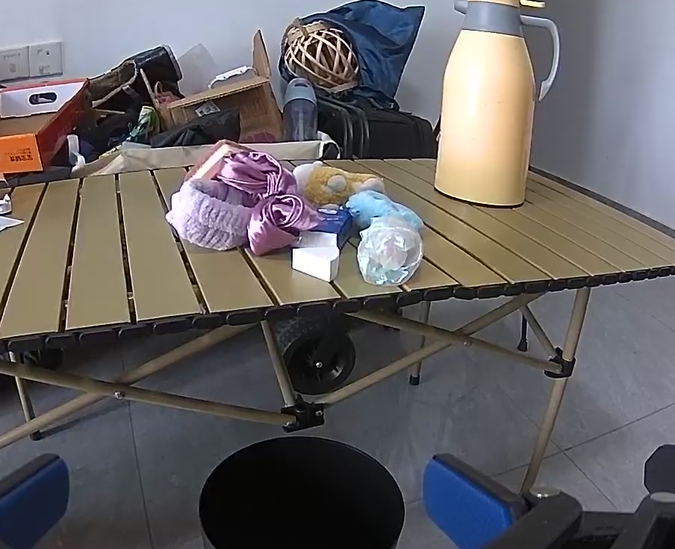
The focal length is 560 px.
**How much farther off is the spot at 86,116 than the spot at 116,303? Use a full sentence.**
The distance from the camera to the spot at 86,116 minus the distance to the spot at 116,303 comes out to 62.6 centimeters.

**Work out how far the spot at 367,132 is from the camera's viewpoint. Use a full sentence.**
The distance between the camera and the spot at 367,132 comes out to 102.8 centimeters.

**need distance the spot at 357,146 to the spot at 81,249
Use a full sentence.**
The direct distance between the spot at 357,146 and the spot at 81,249 works out to 59.8 centimeters.

